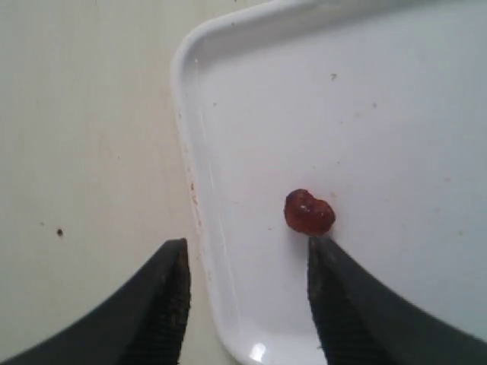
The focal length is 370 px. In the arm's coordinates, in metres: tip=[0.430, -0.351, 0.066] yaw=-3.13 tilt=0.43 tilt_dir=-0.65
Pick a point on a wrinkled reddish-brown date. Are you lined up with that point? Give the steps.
Wrinkled reddish-brown date: at (308, 214)
Going straight down, the gripper lands at: (290, 219)
Offset right in the picture ≈ 0.009 m
Offset up in the picture ≈ 0.003 m
Picture right, in the arm's axes = (cos(yaw), sin(yaw)) = (cos(-3.13), sin(-3.13)) = (-1.000, -0.012)
Picture up, in the arm's axes = (-sin(yaw), cos(yaw)) = (0.012, -1.000)
Move = offset right × picture right + offset up × picture up = 0.009 × (-1.000, -0.012) + 0.003 × (0.012, -1.000) = (-0.009, -0.003) m
New position = tip + move = (0.430, -0.351) + (-0.009, -0.003) = (0.421, -0.354) m
Length of the move = √((-0.009)² + (-0.003)²) = 0.009 m
Lined up (within 0.02 m)? 0.009 < 0.02, so yes
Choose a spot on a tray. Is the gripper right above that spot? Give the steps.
Tray: at (351, 102)
Going straight down, the gripper lands at: (290, 219)
Offset right in the picture ≈ 0.025 m
Offset up in the picture ≈ 0.056 m
Picture right, in the arm's axes = (cos(yaw), sin(yaw)) = (cos(-3.13), sin(-3.13)) = (-1.000, -0.012)
Picture up, in the arm's axes = (-sin(yaw), cos(yaw)) = (0.012, -1.000)
Move = offset right × picture right + offset up × picture up = 0.025 × (-1.000, -0.012) + 0.056 × (0.012, -1.000) = (-0.024, -0.056) m
New position = tip + move = (0.430, -0.351) + (-0.024, -0.056) = (0.406, -0.407) m
Length of the move = √((-0.024)² + (-0.056)²) = 0.061 m
Lined up (within 0.02 m)? 0.061 ≥ 0.02, so no
